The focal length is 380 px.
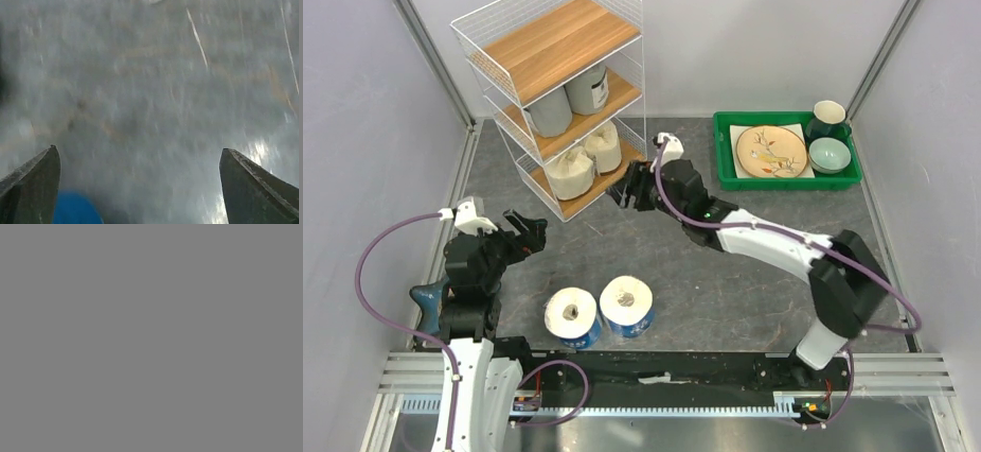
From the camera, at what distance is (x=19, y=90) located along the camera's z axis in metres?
0.498

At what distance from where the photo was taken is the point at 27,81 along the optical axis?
494 mm

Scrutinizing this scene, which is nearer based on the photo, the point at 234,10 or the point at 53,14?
the point at 234,10

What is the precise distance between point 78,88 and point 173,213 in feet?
0.612

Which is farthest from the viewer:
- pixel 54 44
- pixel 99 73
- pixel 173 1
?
pixel 54 44

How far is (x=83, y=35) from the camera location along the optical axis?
0.459m

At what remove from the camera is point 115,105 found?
413 millimetres

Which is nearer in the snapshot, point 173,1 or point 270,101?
point 270,101

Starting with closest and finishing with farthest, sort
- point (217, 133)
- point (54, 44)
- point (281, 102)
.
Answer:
point (281, 102), point (217, 133), point (54, 44)

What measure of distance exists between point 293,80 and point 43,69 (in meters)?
0.307

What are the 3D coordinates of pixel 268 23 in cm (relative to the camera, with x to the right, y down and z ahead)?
(10.9, -8.1, 34.4)

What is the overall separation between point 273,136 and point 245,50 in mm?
84

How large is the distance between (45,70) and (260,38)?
0.273m

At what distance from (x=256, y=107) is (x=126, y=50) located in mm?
162

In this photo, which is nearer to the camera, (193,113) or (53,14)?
(193,113)

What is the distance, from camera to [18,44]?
518 millimetres

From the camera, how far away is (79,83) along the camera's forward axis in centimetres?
44.7

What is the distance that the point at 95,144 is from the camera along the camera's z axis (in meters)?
0.417

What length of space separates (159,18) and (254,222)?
32.7cm

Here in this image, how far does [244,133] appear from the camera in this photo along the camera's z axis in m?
0.336

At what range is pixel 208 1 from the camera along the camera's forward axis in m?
0.380

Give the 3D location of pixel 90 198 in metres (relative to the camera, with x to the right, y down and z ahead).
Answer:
(-0.064, 0.093, 0.406)

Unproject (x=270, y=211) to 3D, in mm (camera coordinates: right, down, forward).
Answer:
(30, 25, 94)
